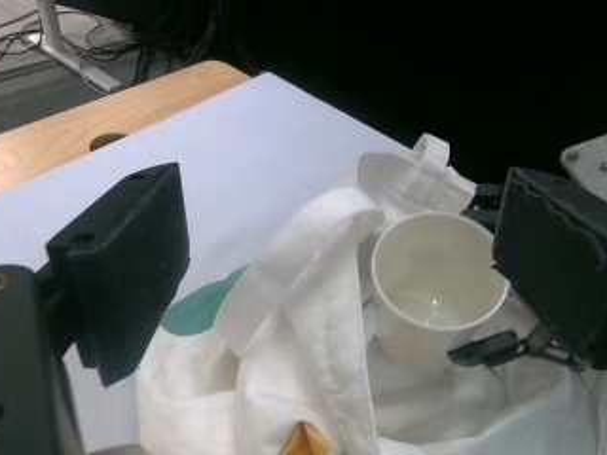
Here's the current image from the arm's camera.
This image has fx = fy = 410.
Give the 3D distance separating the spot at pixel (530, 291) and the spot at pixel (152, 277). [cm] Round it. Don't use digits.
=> eight centimetres
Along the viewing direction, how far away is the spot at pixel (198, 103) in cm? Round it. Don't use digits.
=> fifty-four centimetres
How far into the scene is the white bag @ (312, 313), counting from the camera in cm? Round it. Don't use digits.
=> twenty-two centimetres
